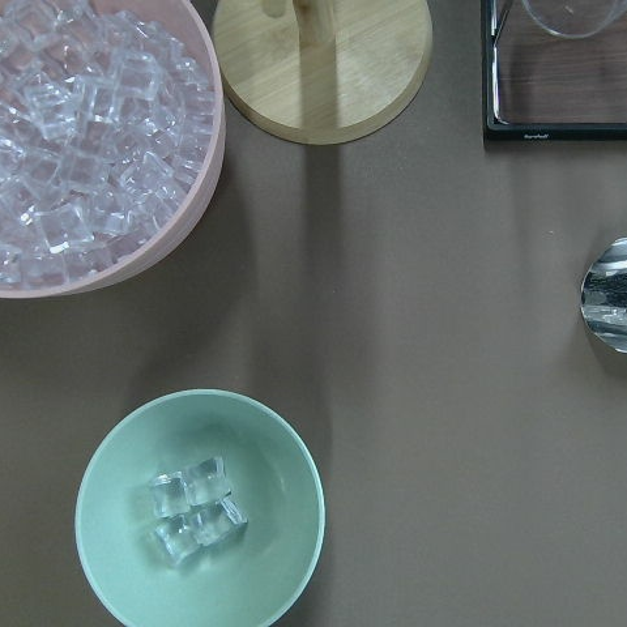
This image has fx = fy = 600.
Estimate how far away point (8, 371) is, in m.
0.392
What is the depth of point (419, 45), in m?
0.408
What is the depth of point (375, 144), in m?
0.411
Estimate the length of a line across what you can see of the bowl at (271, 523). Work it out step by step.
Real span: about 13.7 cm
Edges: (76, 508), (324, 508)
Apparent span = 324 - 76 = 248 px
